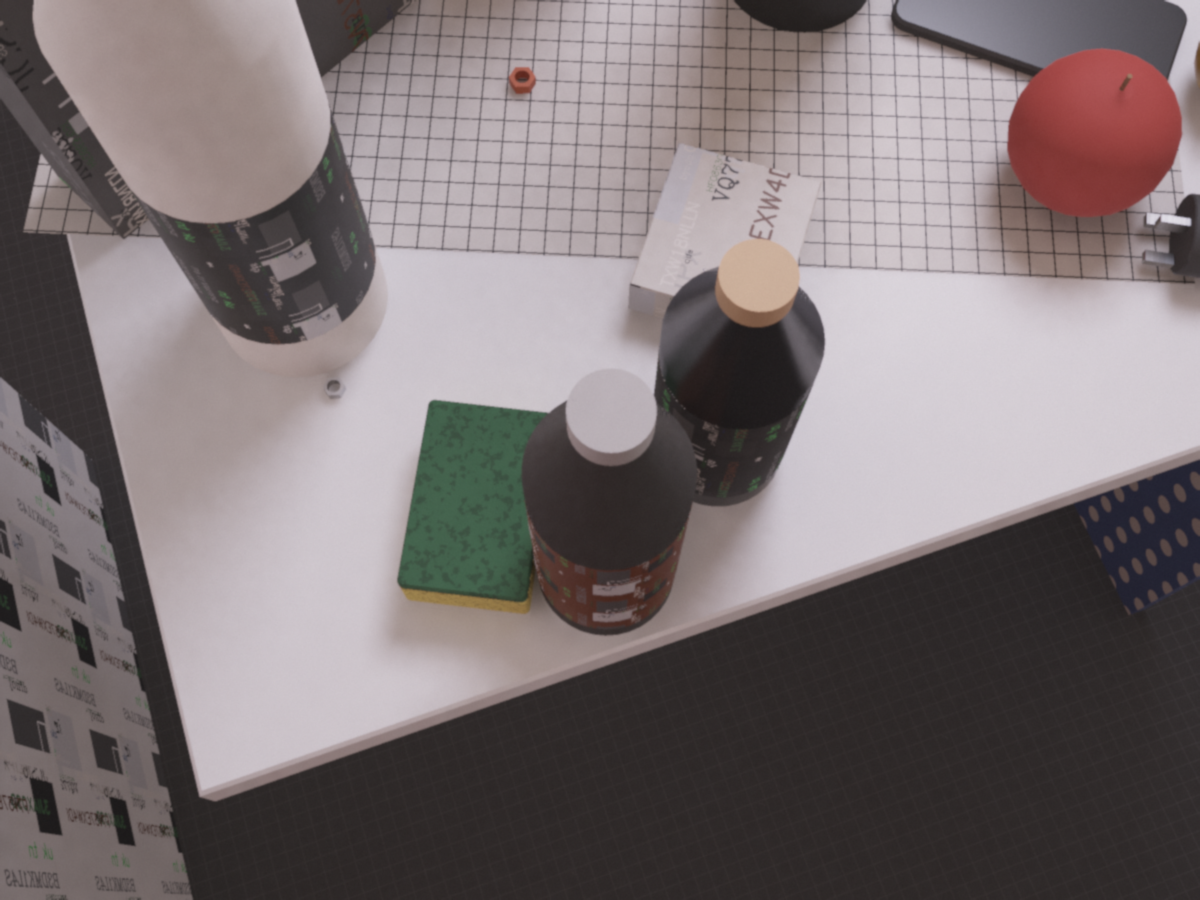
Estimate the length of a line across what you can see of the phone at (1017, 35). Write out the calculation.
Real size: about 15.1 cm
Endpoints: (906, 32), (1180, 40)
Apparent size = sqrt((1180 - 906)^2 + (40 - 32)^2) = 274 px
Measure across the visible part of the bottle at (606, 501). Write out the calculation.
Real size: about 6.3 cm
Endpoints: (522, 482), (687, 521)
Apparent size = sqrt((687 - 522)^2 + (521 - 482)^2) = 170 px
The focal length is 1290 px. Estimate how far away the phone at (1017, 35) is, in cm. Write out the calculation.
Distance = focal length * real size / apparent size = 1290 * 15.1 / 274 = 71.1 cm
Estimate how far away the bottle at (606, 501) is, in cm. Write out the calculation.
Distance = focal length * real size / apparent size = 1290 * 6.3 / 170 = 47.8 cm
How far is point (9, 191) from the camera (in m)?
1.563
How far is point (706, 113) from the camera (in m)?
0.706
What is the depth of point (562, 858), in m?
1.304
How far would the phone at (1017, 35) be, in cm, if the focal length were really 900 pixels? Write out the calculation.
Distance = focal length * real size / apparent size = 900 * 15.1 / 274 = 49.6 cm
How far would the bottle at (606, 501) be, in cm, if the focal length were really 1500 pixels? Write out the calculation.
Distance = focal length * real size / apparent size = 1500 * 6.3 / 170 = 55.6 cm
